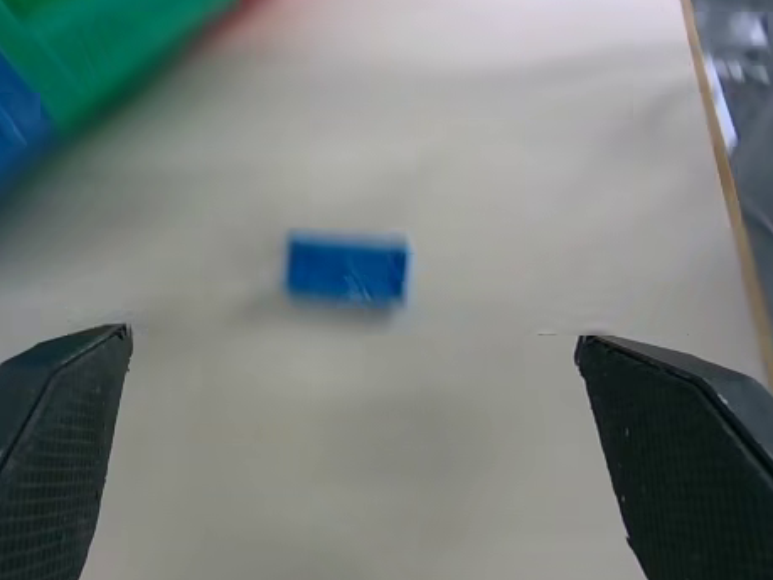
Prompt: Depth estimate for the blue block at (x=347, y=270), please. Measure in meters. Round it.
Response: That's 0.18 m.

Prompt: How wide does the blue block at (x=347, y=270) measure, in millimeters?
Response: About 19 mm across.

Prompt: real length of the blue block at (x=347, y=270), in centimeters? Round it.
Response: I'd guess 3 cm.

